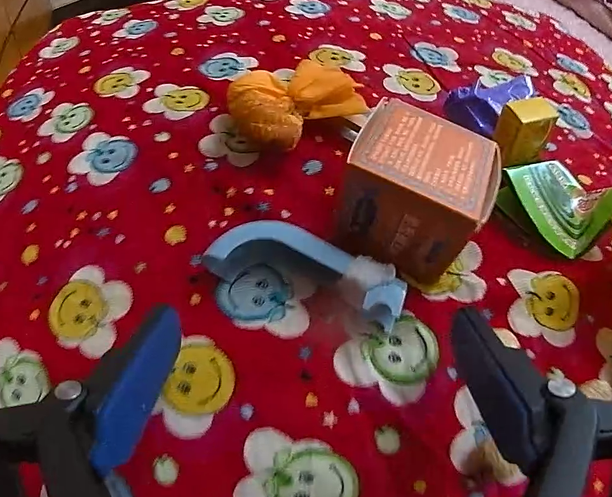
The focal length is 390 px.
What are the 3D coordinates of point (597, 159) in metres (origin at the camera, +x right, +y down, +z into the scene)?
(0.183, -0.050, 0.191)

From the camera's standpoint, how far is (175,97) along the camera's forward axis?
0.210 meters

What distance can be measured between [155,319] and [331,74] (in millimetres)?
148

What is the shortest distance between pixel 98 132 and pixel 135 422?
0.565 ft

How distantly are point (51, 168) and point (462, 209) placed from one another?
20.0 centimetres

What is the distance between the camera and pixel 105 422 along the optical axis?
6.9 centimetres

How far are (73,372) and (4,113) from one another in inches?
8.23

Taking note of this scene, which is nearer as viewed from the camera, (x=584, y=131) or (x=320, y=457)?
(x=320, y=457)

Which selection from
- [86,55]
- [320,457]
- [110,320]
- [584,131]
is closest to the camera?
[320,457]

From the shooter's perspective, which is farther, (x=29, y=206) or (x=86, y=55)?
(x=86, y=55)

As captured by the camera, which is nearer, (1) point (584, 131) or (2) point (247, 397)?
(2) point (247, 397)

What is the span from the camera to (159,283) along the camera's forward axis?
146mm

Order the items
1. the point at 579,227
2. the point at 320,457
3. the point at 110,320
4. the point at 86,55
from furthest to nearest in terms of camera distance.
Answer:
the point at 86,55 → the point at 579,227 → the point at 110,320 → the point at 320,457

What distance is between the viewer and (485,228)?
0.163m

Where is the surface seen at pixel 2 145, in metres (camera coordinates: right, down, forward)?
(-0.195, -0.058, 0.187)

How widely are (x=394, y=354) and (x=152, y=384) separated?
8.1 cm

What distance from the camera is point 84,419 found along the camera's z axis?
0.225 feet

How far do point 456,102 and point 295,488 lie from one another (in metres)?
0.184

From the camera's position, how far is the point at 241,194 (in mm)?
170

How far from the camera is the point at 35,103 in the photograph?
21.1 centimetres

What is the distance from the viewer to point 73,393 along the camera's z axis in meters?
0.072

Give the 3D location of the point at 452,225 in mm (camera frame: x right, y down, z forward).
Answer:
(47, -7, 119)

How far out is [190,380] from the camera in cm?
12.5
